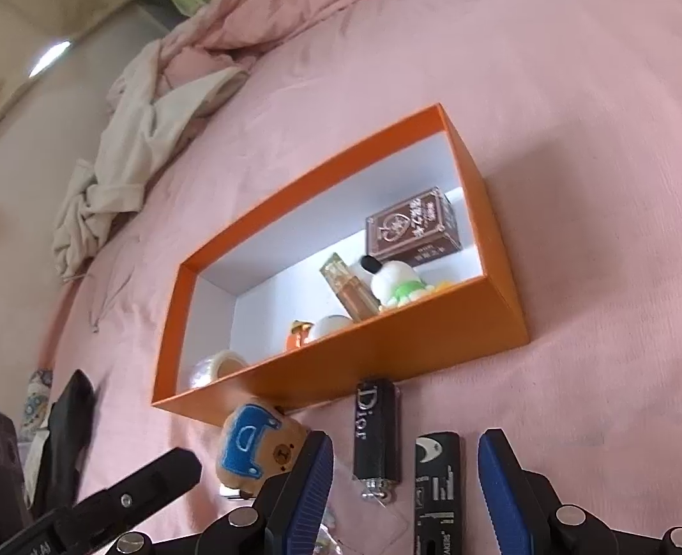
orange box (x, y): (378, 352)
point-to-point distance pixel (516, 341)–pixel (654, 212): 10 cm.
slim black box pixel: (437, 532)
